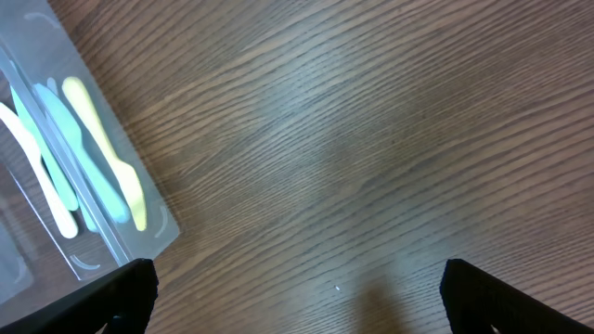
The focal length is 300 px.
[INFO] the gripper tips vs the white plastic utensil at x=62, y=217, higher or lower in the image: lower
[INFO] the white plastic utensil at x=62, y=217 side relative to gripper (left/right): left
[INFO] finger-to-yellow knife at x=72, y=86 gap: 33.1 cm
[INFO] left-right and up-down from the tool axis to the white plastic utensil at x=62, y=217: 26.9 cm to the left / 12.6 cm down
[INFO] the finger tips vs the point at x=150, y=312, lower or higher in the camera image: higher
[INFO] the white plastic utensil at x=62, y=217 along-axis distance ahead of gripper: 21.5 cm
